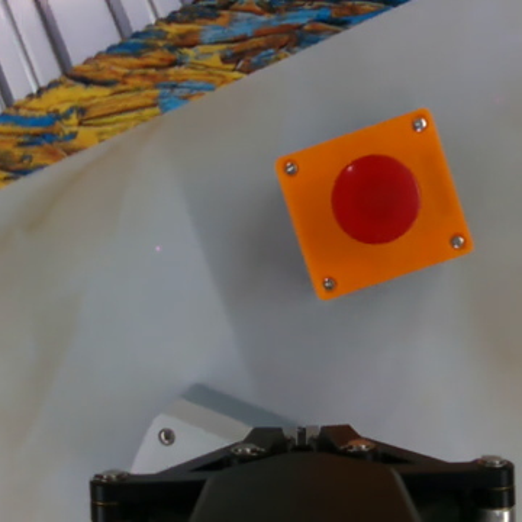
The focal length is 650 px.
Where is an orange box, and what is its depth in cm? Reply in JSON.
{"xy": [348, 193], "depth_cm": 29.1}
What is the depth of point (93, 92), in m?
0.383
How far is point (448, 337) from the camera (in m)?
0.374
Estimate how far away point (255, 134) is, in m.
0.378
